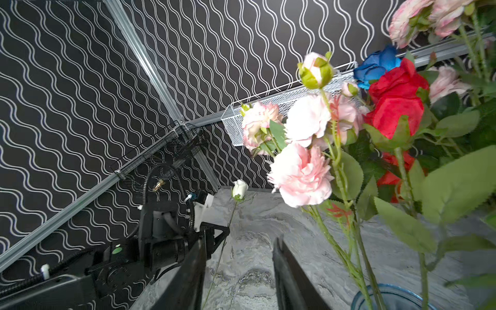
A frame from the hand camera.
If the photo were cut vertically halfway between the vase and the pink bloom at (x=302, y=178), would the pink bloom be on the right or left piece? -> Left
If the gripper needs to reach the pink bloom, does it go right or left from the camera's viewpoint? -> Right
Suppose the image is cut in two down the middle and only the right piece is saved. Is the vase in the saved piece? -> Yes
